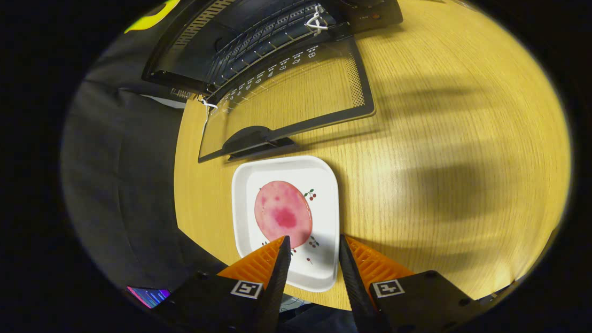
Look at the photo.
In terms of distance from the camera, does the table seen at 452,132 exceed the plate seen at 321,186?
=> No
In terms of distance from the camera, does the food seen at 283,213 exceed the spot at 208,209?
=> No
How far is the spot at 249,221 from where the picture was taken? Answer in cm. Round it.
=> 22 centimeters
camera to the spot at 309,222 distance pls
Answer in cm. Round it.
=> 16 centimeters
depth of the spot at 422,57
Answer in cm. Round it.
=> 10 centimeters
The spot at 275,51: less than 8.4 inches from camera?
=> Yes
